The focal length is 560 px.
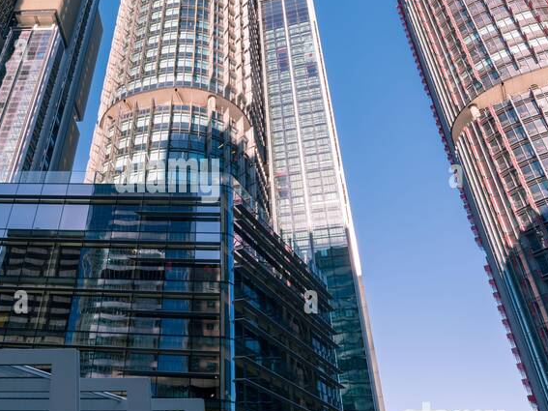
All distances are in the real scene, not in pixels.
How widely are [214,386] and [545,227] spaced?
50.0 m

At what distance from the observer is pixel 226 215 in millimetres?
36863

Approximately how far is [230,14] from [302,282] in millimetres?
43885

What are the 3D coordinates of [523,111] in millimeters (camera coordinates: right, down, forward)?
(29252, -11329, 75867)

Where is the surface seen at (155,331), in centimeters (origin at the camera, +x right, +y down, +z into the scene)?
(-707, 733, 3172)

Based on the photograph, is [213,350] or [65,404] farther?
[213,350]

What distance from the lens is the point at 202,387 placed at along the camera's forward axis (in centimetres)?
2998

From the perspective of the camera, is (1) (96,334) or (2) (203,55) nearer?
(1) (96,334)

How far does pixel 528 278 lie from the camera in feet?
224

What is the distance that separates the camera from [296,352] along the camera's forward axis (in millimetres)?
43639

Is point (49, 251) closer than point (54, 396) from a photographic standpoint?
No

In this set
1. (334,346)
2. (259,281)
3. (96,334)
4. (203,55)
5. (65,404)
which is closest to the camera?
(65,404)

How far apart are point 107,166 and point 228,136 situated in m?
13.3

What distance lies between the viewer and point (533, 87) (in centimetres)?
7823

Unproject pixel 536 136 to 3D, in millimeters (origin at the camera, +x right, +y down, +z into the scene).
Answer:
(29808, -7970, 73455)

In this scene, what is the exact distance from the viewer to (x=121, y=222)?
3456 centimetres

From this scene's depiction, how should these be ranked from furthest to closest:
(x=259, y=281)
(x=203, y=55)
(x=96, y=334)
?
(x=203, y=55)
(x=259, y=281)
(x=96, y=334)

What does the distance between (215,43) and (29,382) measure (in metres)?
66.6

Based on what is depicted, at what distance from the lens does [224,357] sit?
102 ft

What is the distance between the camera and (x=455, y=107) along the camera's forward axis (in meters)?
84.7

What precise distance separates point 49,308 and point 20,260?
3559 mm

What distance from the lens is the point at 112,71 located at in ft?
234

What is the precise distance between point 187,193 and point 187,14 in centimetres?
4328
